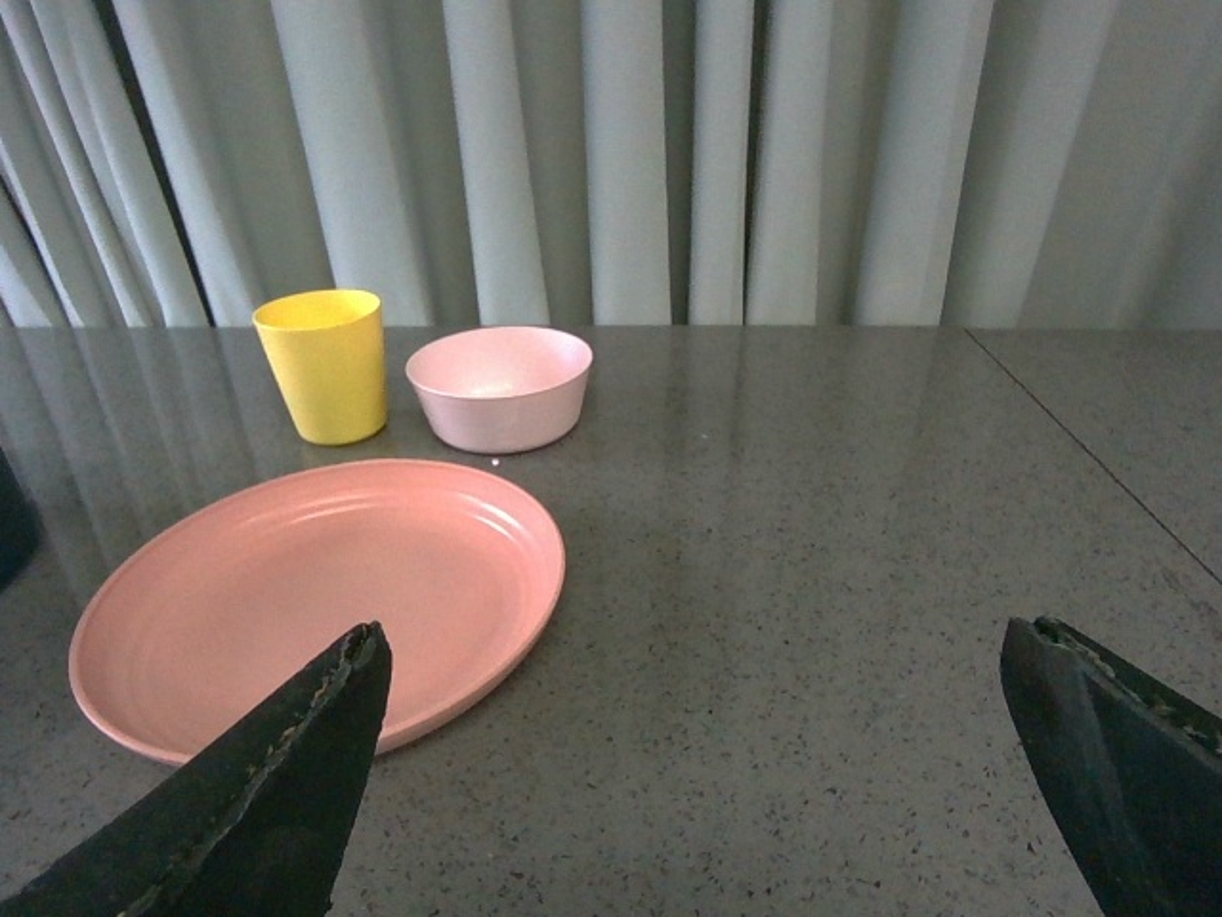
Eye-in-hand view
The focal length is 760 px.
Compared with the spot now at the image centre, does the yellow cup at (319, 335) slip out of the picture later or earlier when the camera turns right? earlier
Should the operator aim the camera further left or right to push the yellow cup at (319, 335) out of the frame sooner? right
